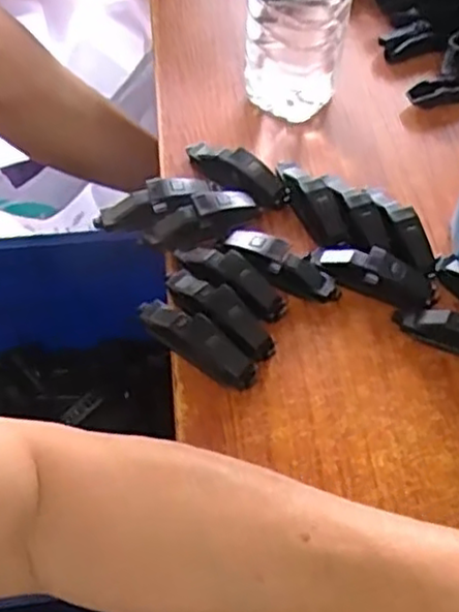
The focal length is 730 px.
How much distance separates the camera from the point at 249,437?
0.387 m

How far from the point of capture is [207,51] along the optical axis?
1.981ft

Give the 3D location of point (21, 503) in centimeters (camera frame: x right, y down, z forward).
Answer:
(-8.9, 8.4, 30.7)

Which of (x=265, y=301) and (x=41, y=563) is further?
(x=265, y=301)

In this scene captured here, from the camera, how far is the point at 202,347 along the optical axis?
0.402 m

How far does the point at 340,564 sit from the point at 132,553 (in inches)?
3.43

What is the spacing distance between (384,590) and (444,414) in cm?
13.2

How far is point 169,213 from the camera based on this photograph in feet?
1.525

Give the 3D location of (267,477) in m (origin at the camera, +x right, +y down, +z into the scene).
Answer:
(0.017, 0.077, 0.324)

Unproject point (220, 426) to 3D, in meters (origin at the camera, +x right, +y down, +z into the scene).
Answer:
(-0.005, 0.066, 0.392)

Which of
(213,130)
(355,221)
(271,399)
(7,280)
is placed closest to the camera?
(271,399)

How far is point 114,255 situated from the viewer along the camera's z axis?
0.884 metres

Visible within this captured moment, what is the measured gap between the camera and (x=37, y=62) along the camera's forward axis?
0.594 m

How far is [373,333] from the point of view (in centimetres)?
42.8

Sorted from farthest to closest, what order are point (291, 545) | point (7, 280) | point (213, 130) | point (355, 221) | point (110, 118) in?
point (7, 280) → point (110, 118) → point (213, 130) → point (355, 221) → point (291, 545)

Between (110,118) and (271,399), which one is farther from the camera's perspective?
(110,118)

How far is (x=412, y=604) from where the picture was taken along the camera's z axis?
0.944 ft

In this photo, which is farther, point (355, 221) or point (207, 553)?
point (355, 221)

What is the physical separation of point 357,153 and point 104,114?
0.241 m

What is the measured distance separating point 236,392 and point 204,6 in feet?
1.261

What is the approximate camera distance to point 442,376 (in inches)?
16.16

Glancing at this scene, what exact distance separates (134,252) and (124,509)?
0.604 meters

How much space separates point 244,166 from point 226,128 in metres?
0.062
